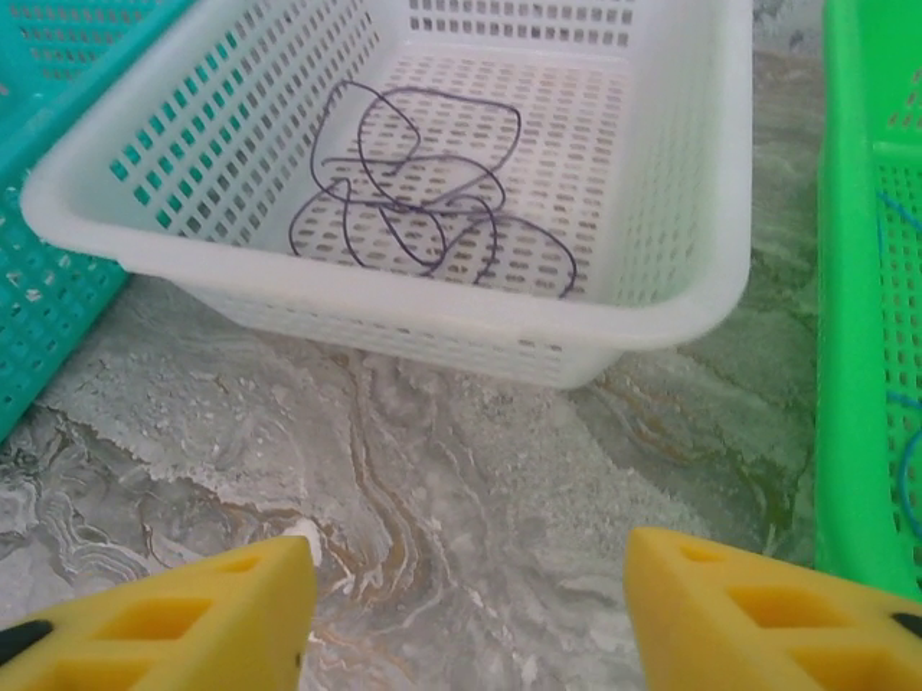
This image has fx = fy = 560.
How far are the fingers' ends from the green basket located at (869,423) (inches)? Approximately 4.7 in.
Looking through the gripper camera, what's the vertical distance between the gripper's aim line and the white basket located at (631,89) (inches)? Approximately 2.7 in up.
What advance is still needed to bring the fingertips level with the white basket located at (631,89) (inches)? Close to 13.9 in.
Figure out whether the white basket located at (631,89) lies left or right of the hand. right
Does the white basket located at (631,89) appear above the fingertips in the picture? Yes.
